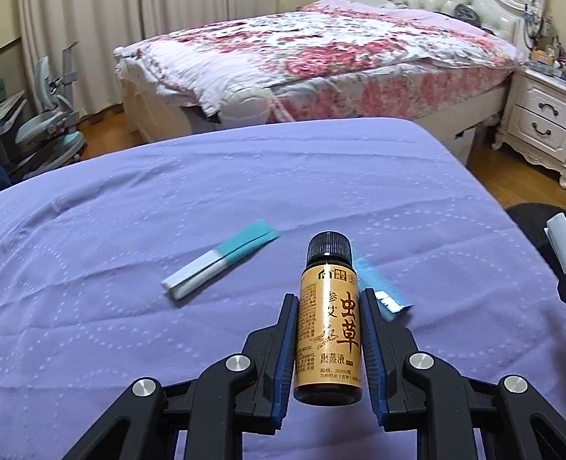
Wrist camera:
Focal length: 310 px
Q: Of the spot at (273, 117) and the spot at (404, 85), which lies nearer to the camera?
A: the spot at (273, 117)
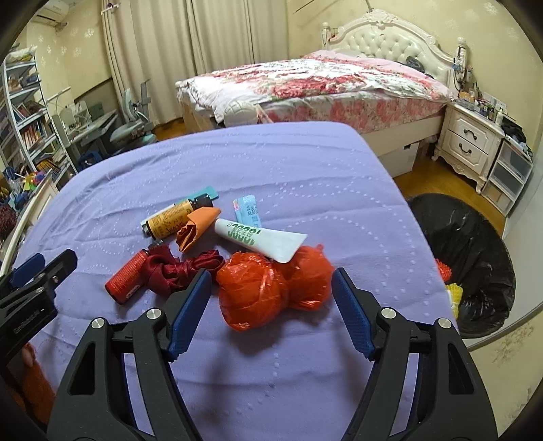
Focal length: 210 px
Q: Of the spot at (171, 119) and the spot at (365, 379), which lies nearer to the camera?
A: the spot at (365, 379)
